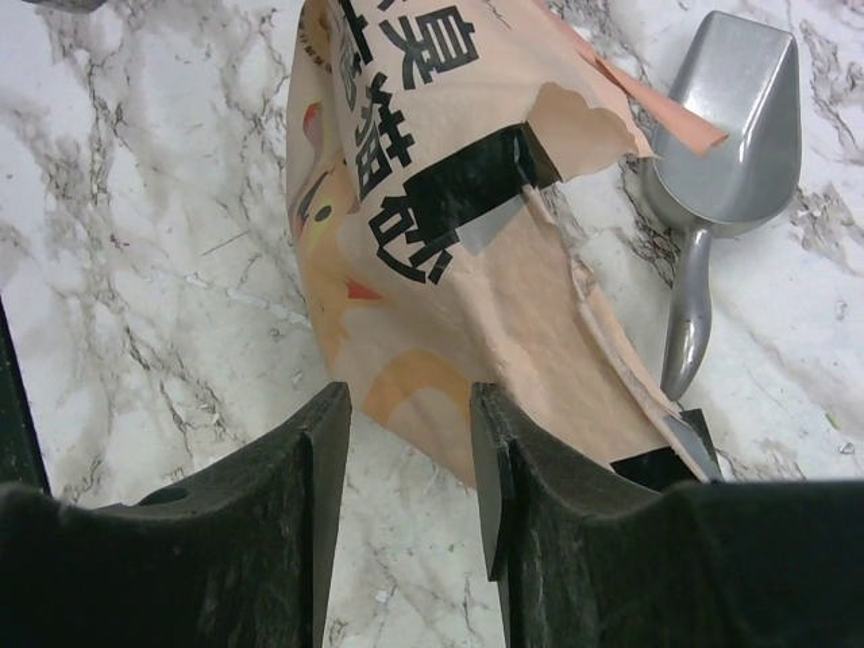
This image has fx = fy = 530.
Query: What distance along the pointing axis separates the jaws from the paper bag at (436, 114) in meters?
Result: 0.056
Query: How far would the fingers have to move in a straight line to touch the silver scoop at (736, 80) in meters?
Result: 0.301
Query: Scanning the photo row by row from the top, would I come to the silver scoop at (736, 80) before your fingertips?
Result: yes
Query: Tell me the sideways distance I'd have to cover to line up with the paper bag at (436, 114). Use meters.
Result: right 0.008
